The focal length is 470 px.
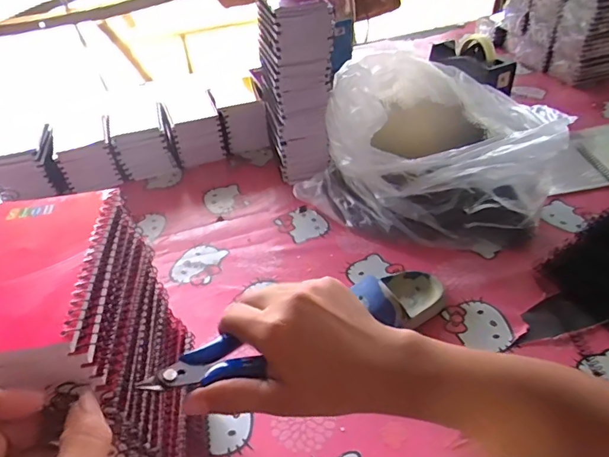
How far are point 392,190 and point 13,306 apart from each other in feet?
1.684

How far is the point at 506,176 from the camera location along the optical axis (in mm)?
679

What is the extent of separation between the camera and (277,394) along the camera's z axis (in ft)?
0.890

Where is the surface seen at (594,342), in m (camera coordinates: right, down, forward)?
(0.329, 0.129, 0.534)

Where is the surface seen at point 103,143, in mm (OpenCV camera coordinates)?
(-355, -150, 832)

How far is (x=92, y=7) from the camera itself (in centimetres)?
166.6

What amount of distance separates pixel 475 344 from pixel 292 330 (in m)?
0.359

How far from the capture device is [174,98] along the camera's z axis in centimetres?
94.5

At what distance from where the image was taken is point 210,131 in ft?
2.923

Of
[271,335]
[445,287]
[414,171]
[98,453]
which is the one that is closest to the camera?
[98,453]

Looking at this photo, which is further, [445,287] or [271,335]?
[445,287]

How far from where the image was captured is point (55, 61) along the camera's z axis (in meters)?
1.755

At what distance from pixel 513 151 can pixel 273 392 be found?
1.739 ft

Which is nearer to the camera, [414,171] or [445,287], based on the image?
[445,287]

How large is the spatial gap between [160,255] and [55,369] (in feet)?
1.547

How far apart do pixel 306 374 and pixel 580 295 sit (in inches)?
17.98

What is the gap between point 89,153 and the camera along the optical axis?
0.828 metres

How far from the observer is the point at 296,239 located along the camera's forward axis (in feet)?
2.364

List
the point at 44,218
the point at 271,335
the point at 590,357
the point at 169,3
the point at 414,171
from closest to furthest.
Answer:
the point at 271,335
the point at 44,218
the point at 590,357
the point at 414,171
the point at 169,3

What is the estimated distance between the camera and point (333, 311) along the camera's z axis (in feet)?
0.945

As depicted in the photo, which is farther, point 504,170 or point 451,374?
point 504,170

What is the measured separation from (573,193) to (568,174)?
0.045 meters

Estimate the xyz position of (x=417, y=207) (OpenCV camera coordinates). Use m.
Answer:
(0.163, -0.030, 0.676)
